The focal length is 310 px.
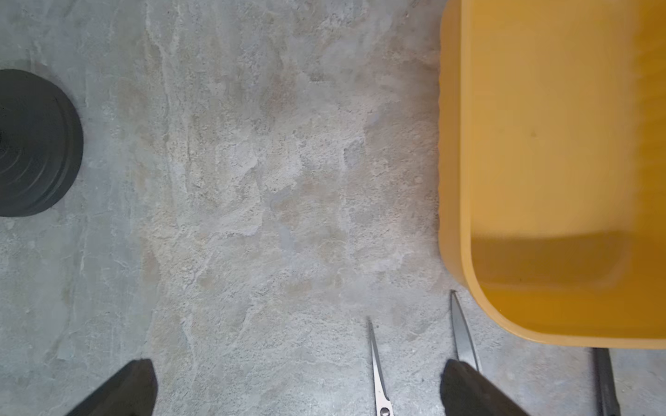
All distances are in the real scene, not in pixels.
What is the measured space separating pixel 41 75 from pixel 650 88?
46.3 cm

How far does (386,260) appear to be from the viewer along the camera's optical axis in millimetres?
247

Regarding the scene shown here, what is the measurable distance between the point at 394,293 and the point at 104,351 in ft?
0.761

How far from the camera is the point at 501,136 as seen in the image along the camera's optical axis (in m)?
0.247

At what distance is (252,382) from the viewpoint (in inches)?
9.60

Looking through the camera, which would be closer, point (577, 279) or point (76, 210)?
point (76, 210)

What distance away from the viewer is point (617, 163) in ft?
0.824

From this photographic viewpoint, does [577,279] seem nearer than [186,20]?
No

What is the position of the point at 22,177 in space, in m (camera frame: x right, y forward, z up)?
(-0.235, 0.212, 0.022)

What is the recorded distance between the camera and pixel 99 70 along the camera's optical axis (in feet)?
0.753

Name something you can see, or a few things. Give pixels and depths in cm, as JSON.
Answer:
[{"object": "black round-based stand", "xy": [10, 144], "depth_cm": 20.8}]

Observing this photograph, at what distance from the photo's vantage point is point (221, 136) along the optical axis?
237mm

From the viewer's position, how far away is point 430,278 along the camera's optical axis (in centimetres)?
24.9

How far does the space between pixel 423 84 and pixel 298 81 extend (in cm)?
9.7

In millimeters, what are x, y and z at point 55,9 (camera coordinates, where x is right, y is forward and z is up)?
(-226, 225, 152)

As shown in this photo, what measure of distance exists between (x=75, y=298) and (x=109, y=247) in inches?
1.87

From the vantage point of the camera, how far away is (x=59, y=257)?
0.761 feet
